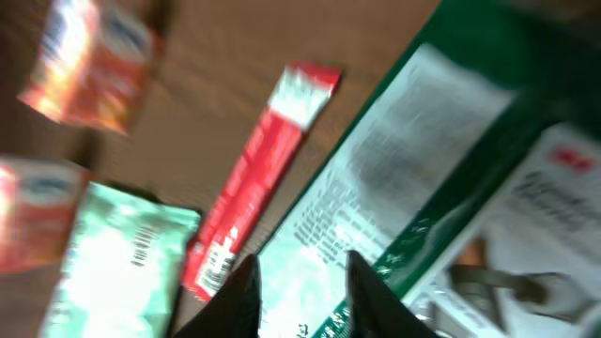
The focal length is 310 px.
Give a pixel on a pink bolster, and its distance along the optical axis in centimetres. I'd need a view that shows the pink bolster, and this one doesn't.
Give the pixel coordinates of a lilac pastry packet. I can't find the lilac pastry packet in this picture.
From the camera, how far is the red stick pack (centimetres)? 17.5 centimetres.
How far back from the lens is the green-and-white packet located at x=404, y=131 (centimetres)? 15.3 centimetres.
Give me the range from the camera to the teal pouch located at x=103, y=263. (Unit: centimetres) 19.2 centimetres.
